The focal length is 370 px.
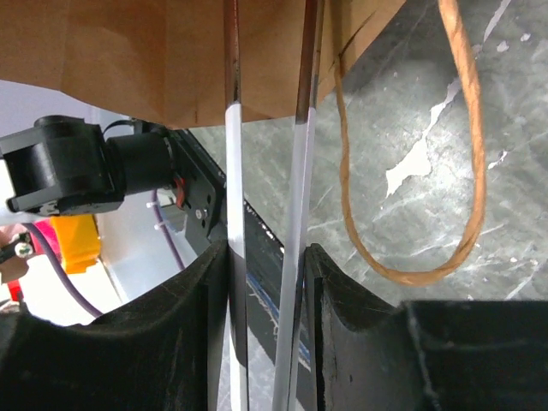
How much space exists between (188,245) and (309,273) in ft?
1.139

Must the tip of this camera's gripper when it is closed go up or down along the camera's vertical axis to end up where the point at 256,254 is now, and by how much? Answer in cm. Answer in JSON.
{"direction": "down", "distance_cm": 2.6}

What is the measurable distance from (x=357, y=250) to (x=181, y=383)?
17.9cm

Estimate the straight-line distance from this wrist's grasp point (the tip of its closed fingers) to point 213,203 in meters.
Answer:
0.220

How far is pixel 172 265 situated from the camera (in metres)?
0.502

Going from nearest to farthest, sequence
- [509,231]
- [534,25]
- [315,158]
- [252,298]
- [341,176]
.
[534,25] < [509,231] < [341,176] < [315,158] < [252,298]

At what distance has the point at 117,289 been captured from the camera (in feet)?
2.674

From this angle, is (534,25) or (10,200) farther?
(10,200)

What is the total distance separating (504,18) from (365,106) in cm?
7.9

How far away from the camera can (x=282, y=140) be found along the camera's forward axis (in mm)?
275

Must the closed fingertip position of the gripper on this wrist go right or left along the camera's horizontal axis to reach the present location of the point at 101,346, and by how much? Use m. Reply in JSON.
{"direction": "left", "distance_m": 0.020}

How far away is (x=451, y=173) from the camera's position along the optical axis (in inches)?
7.13

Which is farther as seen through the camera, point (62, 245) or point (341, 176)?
point (62, 245)

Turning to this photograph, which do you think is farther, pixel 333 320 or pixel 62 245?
pixel 62 245

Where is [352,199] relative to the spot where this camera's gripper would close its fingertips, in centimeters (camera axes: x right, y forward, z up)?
(5.2, 8.6, 2.2)

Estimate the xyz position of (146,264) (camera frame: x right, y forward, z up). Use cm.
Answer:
(-20.4, 60.2, -9.4)

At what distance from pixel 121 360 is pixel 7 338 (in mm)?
19

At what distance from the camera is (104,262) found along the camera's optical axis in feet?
2.824

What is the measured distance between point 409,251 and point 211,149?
0.724ft

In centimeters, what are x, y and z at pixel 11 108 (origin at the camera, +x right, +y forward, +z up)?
(-39.7, 56.6, 14.7)

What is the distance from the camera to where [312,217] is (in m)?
0.269

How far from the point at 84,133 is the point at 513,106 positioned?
0.334 metres

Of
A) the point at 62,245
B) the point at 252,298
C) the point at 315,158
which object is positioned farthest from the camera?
the point at 62,245

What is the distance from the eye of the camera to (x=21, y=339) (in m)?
0.037

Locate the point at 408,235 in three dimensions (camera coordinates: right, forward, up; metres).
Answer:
(0.076, 0.209, -0.017)

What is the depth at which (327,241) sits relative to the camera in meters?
0.263

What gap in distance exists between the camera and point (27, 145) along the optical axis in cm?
32.0
